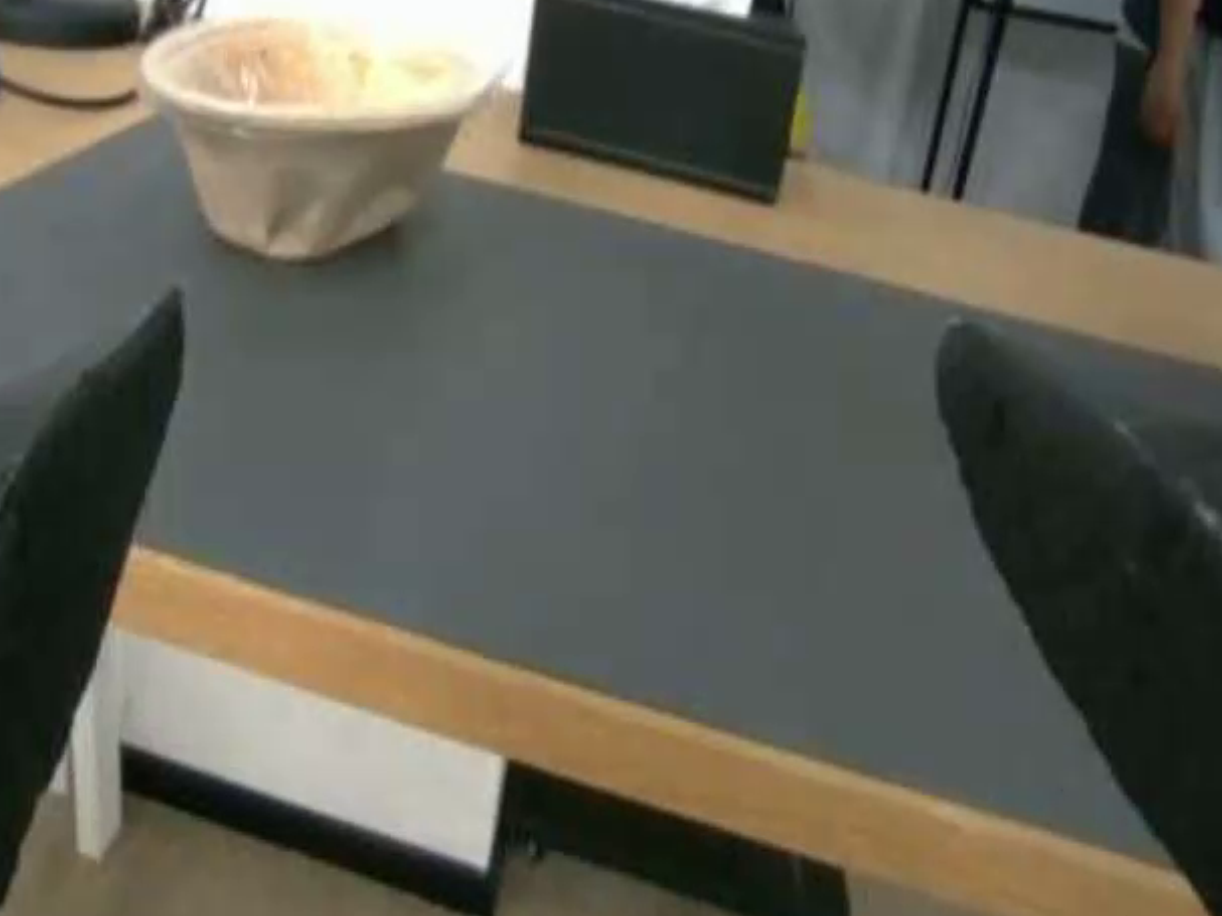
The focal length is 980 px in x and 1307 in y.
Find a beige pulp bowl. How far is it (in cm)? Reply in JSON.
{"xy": [319, 133], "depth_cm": 43.9}
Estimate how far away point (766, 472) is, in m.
0.407
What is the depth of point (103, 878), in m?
1.185
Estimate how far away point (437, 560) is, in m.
0.329
